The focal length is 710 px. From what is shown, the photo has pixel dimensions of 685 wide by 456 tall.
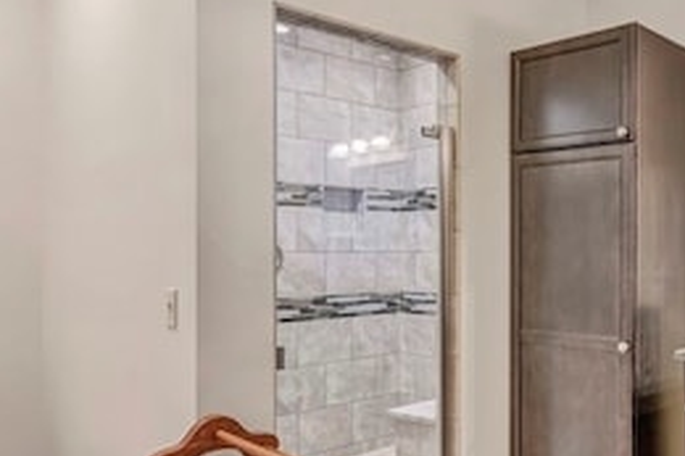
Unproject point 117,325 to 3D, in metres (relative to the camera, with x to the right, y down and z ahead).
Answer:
(-0.73, 0.34, 2.71)

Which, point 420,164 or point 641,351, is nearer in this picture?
point 641,351

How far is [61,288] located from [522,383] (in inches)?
75.1

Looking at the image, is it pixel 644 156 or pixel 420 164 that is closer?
pixel 644 156

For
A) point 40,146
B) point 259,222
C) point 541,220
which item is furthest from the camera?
point 40,146

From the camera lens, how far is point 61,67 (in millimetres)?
3231

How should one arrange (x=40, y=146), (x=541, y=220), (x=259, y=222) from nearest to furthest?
(x=259, y=222), (x=541, y=220), (x=40, y=146)

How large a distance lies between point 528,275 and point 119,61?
171cm

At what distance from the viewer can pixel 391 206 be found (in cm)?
353

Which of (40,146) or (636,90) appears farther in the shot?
(40,146)

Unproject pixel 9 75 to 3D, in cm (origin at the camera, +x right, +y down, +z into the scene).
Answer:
(-130, -62, 337)

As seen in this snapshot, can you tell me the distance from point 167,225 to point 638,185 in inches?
64.5

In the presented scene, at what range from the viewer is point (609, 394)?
2.59 m

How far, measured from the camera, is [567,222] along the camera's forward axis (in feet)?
9.06

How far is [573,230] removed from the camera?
274 centimetres

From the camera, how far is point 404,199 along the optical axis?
3394 mm

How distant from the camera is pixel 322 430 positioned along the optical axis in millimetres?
3590

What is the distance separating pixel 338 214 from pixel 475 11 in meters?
1.21

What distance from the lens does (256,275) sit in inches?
92.0

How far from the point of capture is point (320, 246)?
141 inches

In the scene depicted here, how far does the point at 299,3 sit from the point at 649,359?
182 centimetres

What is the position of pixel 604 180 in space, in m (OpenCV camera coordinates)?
(1.03, -0.19, 2.63)

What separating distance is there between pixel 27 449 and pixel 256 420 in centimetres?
149
